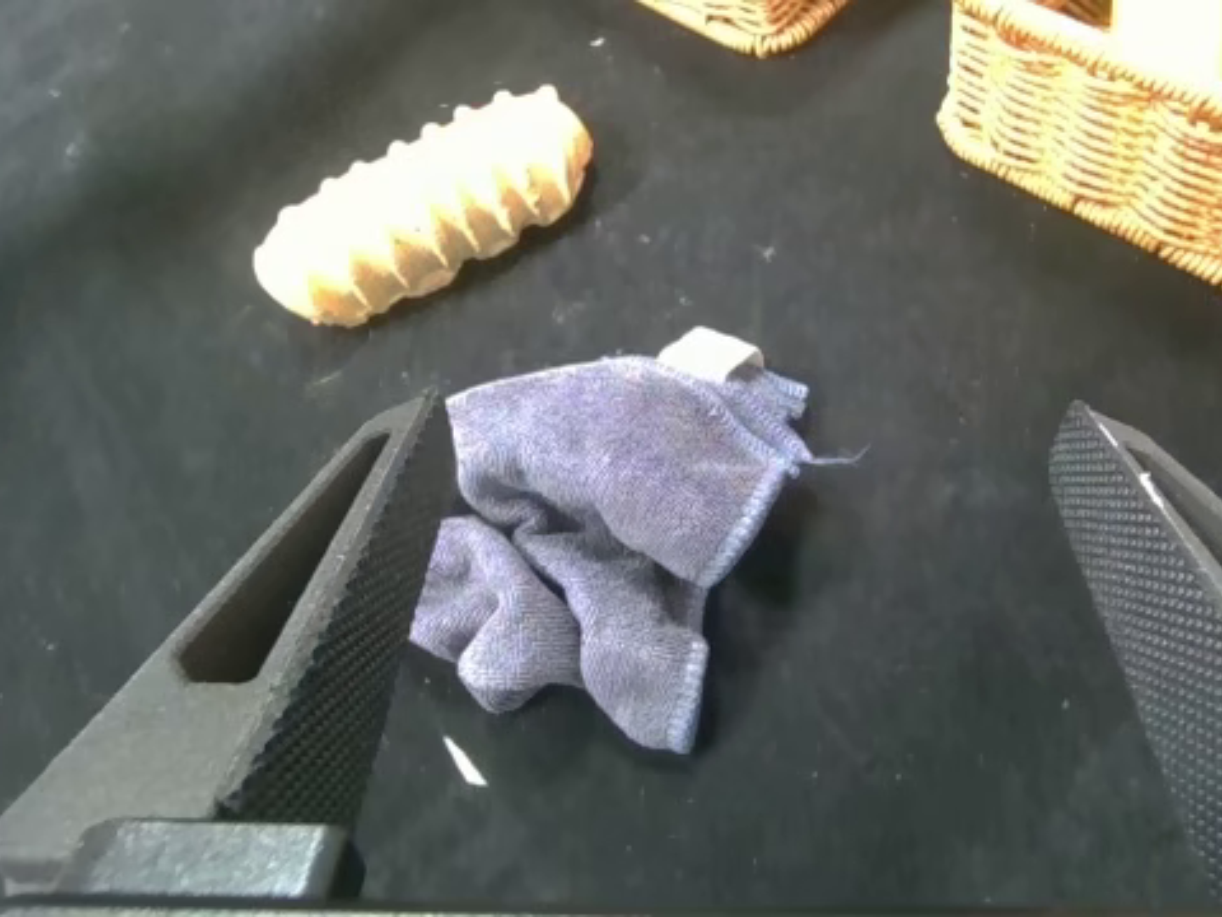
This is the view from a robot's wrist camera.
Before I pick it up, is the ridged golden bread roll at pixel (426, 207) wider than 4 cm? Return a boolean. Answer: true
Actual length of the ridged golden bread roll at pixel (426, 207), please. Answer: ~14.3 cm
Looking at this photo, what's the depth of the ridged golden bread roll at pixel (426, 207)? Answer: ~32.5 cm
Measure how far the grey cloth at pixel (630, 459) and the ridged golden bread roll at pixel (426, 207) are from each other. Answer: ~16.3 cm
